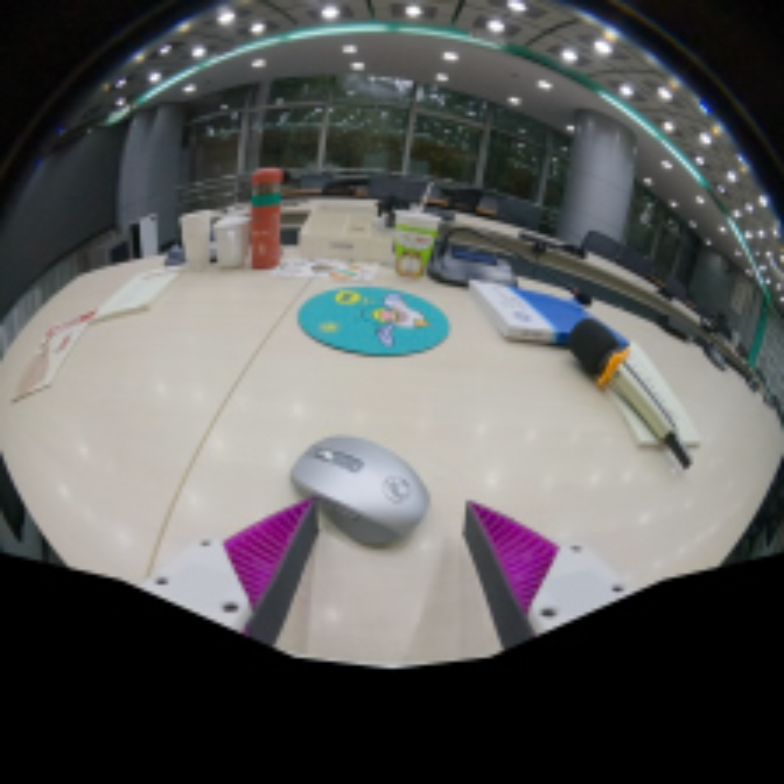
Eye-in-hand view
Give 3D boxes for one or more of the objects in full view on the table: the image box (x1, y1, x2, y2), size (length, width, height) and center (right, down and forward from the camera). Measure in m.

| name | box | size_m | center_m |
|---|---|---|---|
| silver computer mouse | [290, 438, 430, 546] | [0.084, 0.058, 0.032] | [-0.019, 0.068, 0.198] |

